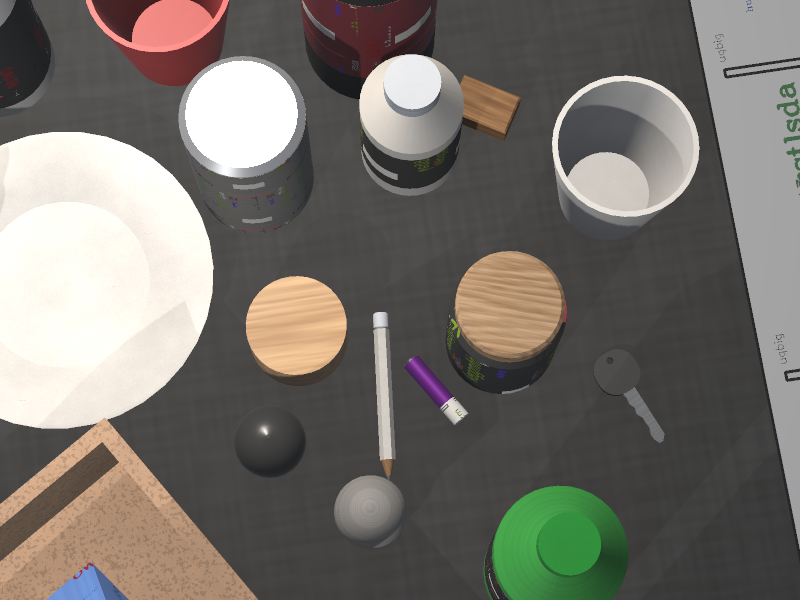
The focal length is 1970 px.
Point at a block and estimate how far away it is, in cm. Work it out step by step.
Pixel: (488, 108)
Opposite edges: (475, 129), (493, 86)
Size in pixels = √((493 − 475)² + (129 − 86)²) = 47 px
Actual size ≈ 2.7 cm
Distance from the camera = focal length × actual size ÷ size in pixels = 1970 × 2.7 ÷ 47 = 113.2 cm
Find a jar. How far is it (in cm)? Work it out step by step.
Pixel: (505, 322)
Opposite edges: (451, 299), (557, 345)
Size in pixels = √((557 − 451)² + (345 − 299)²) = 116 px
Actual size ≈ 6.2 cm
Distance from the camera = focal length × actual size ÷ size in pixels = 1970 × 6.2 ÷ 116 = 105.3 cm
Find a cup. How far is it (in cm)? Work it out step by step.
Pixel: (622, 155)
Opposite edges: (559, 199), (680, 102)
Size in pixels = √((680 − 559)² + (199 − 102)²) = 155 px
Actual size ≈ 8.5 cm
Distance from the camera = focal length × actual size ÷ size in pixels = 1970 × 8.5 ÷ 155 = 108.0 cm
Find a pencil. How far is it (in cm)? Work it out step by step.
Pixel: (384, 391)
Opposite edges: (380, 312), (388, 479)
Size in pixels = √((388 − 380)² + (479 − 312)²) = 167 px
Actual size ≈ 9.4 cm
Distance from the camera = focal length × actual size ÷ size in pixels = 1970 × 9.4 ÷ 167 = 110.9 cm
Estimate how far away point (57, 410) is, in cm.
108.9
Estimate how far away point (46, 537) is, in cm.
108.6
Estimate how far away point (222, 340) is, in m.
1.11
